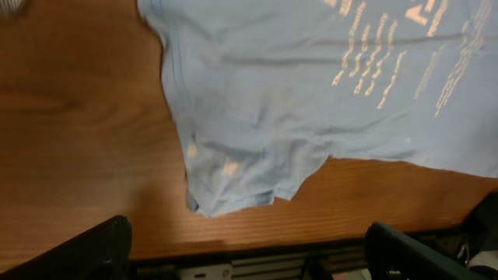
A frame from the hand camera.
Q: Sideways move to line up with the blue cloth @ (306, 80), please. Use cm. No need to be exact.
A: right by 7 cm
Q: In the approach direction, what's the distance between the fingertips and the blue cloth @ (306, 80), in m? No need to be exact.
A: 0.25 m
